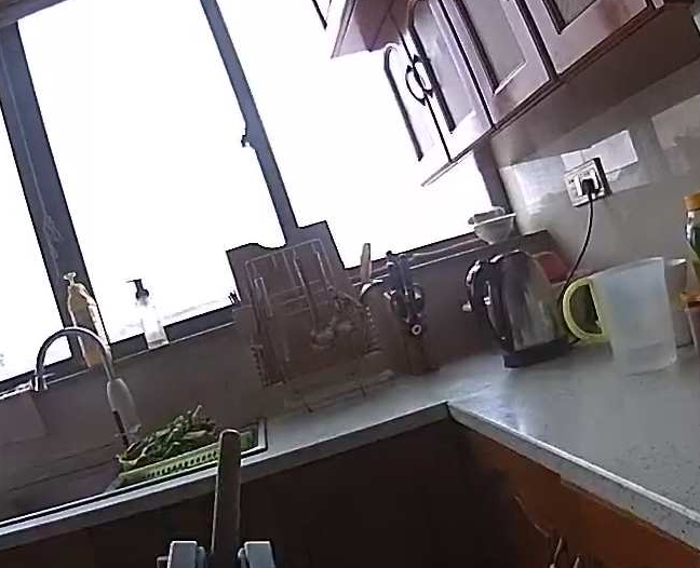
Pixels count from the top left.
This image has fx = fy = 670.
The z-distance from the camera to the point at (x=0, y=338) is 1.7 metres.
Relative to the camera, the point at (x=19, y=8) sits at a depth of 1.7 metres.
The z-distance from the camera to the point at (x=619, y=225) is 1.4 metres.
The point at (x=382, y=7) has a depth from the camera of 1.5 metres.
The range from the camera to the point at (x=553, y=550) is 0.8 metres.
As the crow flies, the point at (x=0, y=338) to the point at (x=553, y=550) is 1.6 metres.
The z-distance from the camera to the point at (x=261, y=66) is 1.9 metres.
